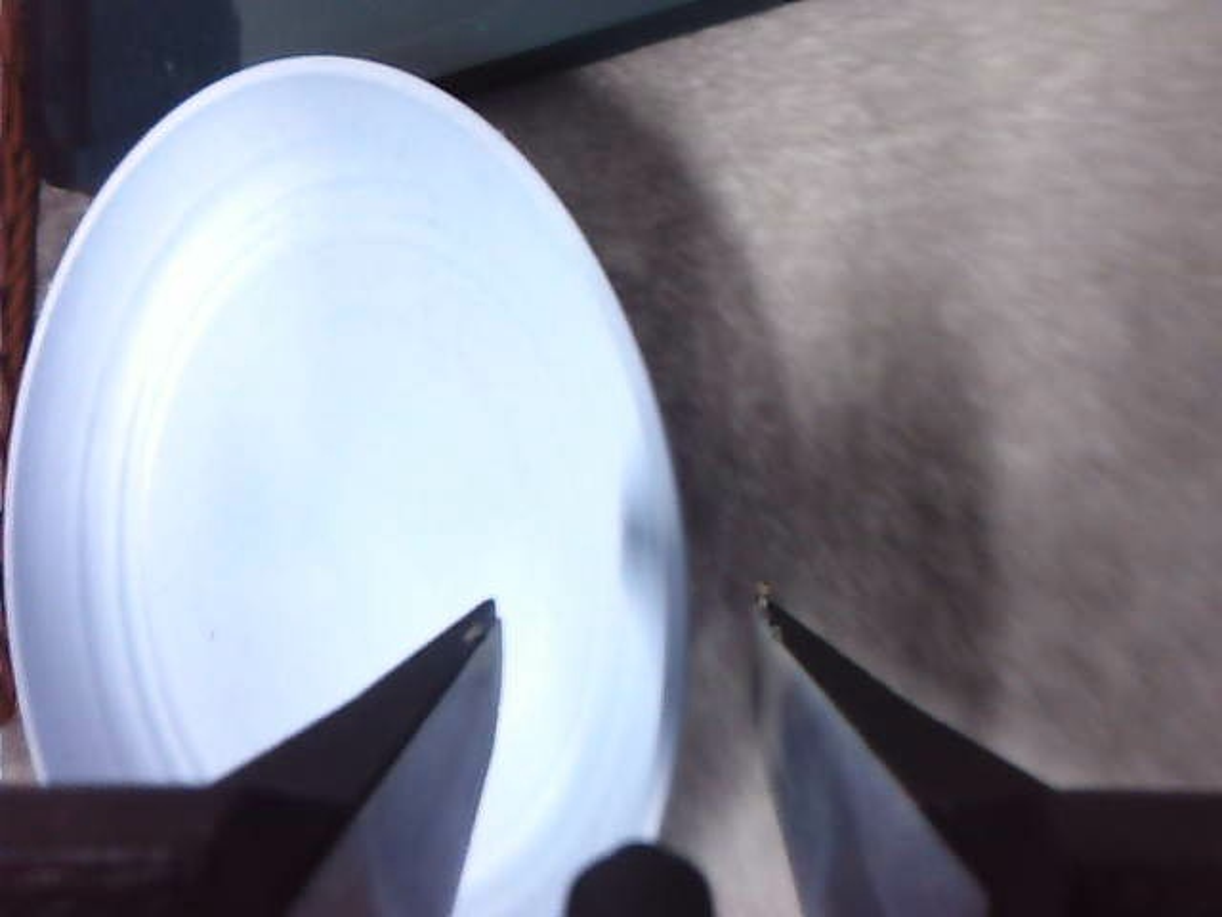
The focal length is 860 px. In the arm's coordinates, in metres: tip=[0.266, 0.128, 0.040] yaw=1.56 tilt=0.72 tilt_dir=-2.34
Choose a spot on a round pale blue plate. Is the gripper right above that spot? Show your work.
Round pale blue plate: at (285, 478)
Spot straight below the gripper: (677, 653)
Error right in the image ≈ -0.106 m
Error up in the image ≈ 0.031 m
Image right, in the arm's axes = (cos(yaw), sin(yaw)) = (cos(1.56), sin(1.56)) = (0.011, 1.000)
Image up, in the arm's axes = (-sin(yaw), cos(yaw)) = (-1.000, 0.011)
Move = error right × image right + error up × image up = -0.106 × (0.011, 1.000) + 0.031 × (-1.000, 0.011) = (-0.032, -0.106) m
New position = tip + move = (0.266, 0.128) + (-0.032, -0.106) = (0.234, 0.022) m
Length of the move = √((-0.032)² + (-0.106)²) = 0.111 m
Lined up (within 0.02 m)? 0.111 ≥ 0.02, so no
